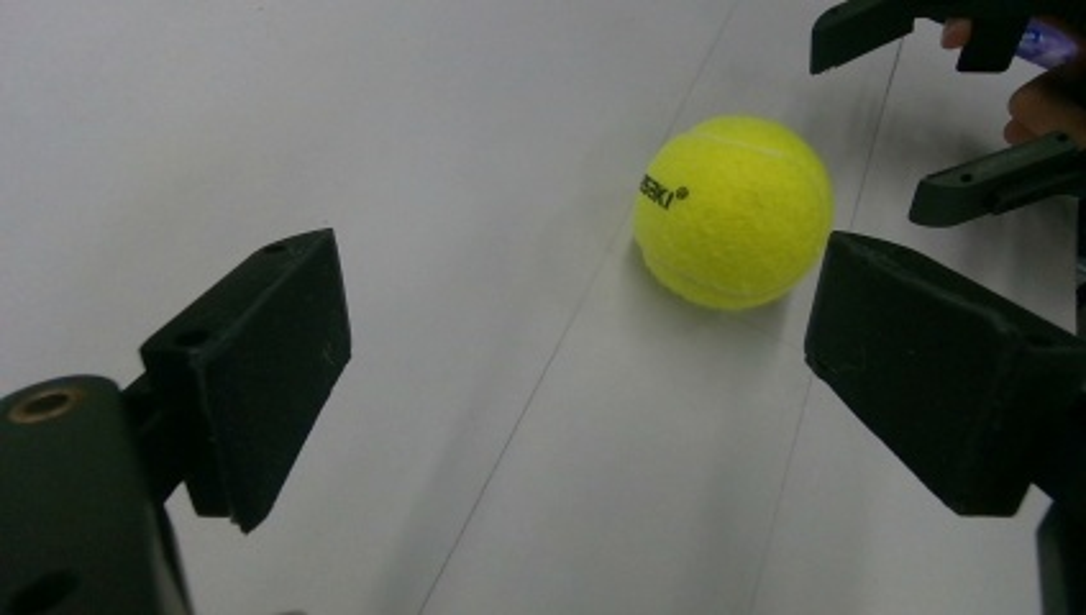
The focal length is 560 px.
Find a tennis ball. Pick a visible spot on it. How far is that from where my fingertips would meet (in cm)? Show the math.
Where the fingertips would meet: pixel (567, 283), depth ≈ 10.8 cm
Tennis ball: pixel (733, 213), depth ≈ 16.9 cm
Forward = object depth - fingertip depth = 16.9 - 10.8 = 6.1 cm
Right of the fingertips ≈ 5.3 cm
Down from the fingertips ≈ -2.4 cm
Total distance = √(forward² + right² + down²) = √(6.1² + 5.3² + (-2.4)²) = 8.4 cm
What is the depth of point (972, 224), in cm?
26.6
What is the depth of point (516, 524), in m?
0.173
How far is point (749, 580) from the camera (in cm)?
17.8
